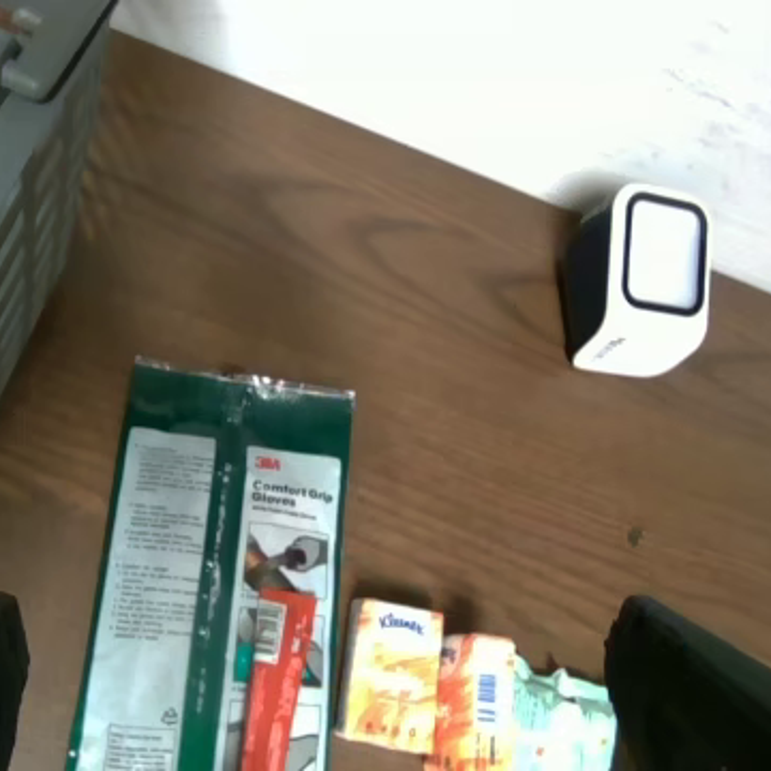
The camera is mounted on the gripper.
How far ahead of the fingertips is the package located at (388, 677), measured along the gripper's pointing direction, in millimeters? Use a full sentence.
The remaining forward travel before the fingers are even with the package located at (388, 677) is 200 millimeters.
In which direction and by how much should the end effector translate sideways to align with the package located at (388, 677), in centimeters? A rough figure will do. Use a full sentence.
Lining my fingers up with the package located at (388, 677) takes a sideways move of 4 centimeters to the right.
